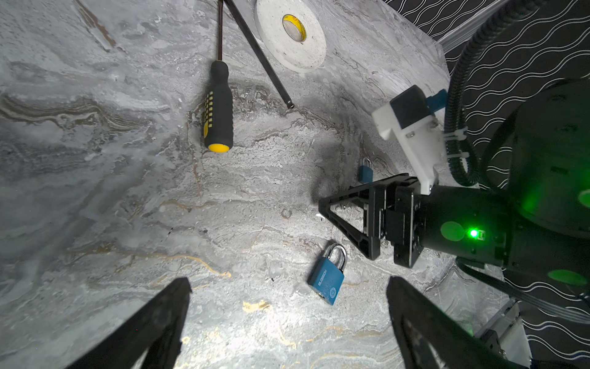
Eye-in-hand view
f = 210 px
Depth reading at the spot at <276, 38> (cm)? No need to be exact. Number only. 28
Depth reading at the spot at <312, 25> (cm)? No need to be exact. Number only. 32
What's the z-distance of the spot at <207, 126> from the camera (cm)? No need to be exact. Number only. 19
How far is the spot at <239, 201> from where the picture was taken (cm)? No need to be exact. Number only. 21
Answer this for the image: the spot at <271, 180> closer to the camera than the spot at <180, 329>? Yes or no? no
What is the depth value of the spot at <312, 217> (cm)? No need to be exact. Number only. 26
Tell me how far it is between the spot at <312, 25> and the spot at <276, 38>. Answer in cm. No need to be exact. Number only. 8
